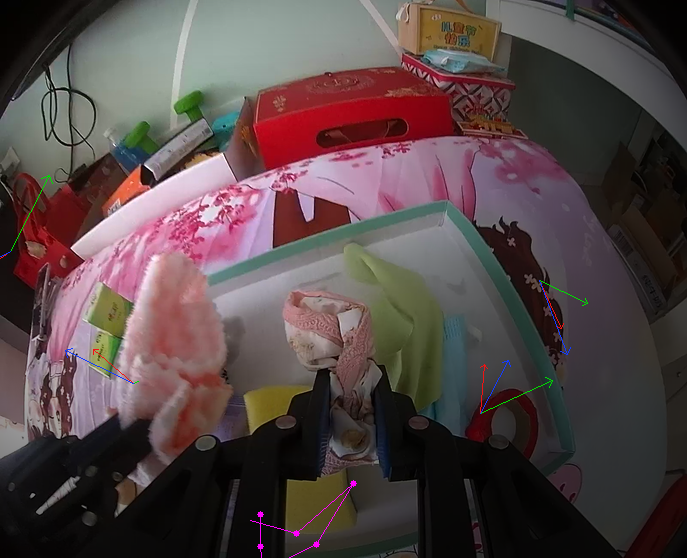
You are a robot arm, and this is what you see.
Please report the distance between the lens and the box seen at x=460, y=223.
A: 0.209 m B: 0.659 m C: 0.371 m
A: 0.209 m
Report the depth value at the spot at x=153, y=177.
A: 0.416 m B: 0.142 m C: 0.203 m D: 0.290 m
D: 0.290 m
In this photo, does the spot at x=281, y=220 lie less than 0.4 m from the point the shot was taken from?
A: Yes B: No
A: Yes
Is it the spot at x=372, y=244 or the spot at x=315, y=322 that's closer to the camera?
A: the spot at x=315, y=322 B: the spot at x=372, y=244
A: the spot at x=315, y=322
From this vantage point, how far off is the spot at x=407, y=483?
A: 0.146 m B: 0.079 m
A: 0.146 m
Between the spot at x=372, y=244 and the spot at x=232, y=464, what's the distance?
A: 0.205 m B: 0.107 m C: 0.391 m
A: 0.205 m
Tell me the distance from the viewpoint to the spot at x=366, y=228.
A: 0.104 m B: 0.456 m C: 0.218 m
C: 0.218 m
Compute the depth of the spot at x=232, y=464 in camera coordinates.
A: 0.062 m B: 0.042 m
A: 0.062 m
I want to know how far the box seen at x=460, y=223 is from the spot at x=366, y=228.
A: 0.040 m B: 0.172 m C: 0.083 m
C: 0.083 m
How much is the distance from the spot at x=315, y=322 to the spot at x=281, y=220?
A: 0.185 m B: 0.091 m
A: 0.185 m
